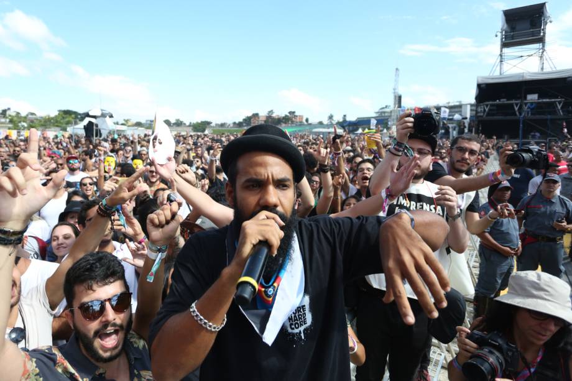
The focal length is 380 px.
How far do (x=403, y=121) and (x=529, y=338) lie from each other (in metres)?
1.50

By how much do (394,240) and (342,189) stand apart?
17.0ft

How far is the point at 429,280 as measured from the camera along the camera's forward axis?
1058 millimetres

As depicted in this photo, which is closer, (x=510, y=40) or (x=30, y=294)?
(x=30, y=294)

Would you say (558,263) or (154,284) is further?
(558,263)

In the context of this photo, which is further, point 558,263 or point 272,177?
point 558,263

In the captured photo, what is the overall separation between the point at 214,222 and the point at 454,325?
62.6 inches

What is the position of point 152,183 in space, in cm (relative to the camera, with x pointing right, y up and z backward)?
(-205, 10, -584)

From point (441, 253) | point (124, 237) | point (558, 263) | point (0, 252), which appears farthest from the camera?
point (558, 263)

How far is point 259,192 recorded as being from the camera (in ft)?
4.60

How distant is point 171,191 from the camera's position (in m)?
2.59

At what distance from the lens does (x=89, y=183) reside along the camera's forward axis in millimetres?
6246

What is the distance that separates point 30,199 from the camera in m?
1.42

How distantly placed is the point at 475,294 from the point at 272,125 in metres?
4.23

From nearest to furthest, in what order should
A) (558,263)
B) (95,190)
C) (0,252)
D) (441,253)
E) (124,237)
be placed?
(0,252) < (441,253) < (124,237) < (558,263) < (95,190)

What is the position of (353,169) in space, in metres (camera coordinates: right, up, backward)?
(1.33, 0.42, -7.55)

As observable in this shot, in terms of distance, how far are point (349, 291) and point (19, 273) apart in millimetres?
2109

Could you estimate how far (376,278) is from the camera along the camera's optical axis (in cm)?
249

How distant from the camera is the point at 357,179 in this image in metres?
5.64

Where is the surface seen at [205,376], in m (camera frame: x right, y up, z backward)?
(-0.29, -0.66, -1.36)

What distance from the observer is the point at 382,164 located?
2627 mm

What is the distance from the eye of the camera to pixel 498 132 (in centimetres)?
2752

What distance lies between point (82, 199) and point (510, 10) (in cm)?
3627
